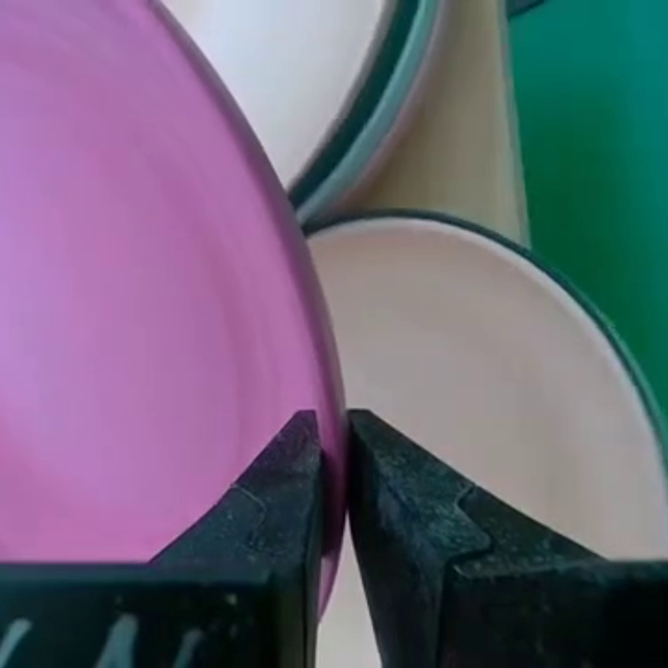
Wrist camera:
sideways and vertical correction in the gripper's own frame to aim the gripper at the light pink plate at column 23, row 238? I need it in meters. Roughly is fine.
Left: 0.08 meters, up: 0.03 meters
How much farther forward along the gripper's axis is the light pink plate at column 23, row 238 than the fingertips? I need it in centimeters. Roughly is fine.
Approx. 6 centimeters
